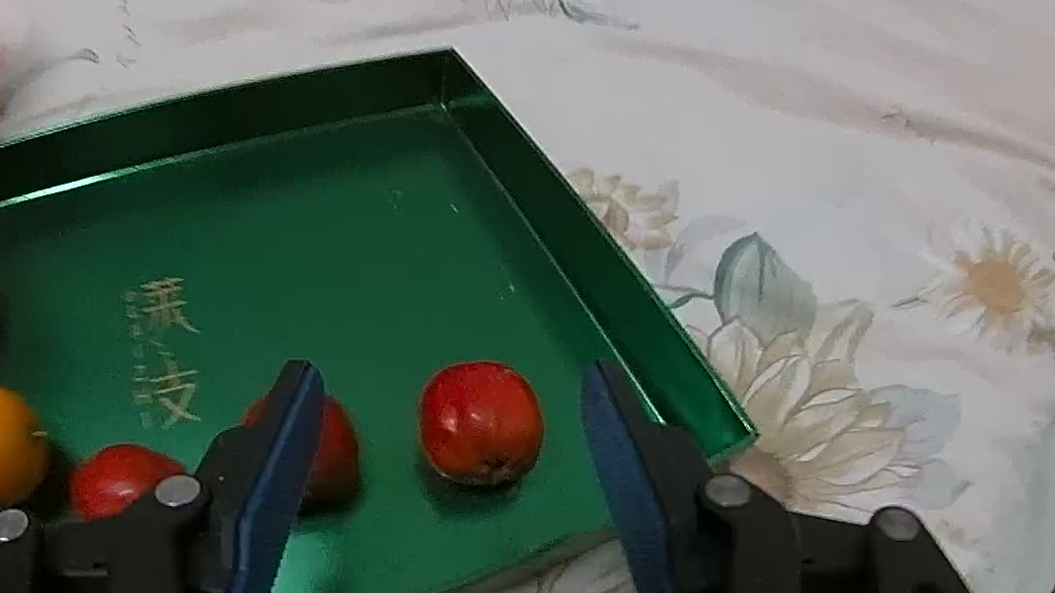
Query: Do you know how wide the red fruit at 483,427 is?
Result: 3.3 cm
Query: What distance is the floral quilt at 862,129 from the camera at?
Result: 28.8 cm
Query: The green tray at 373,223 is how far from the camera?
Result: 23.9 cm
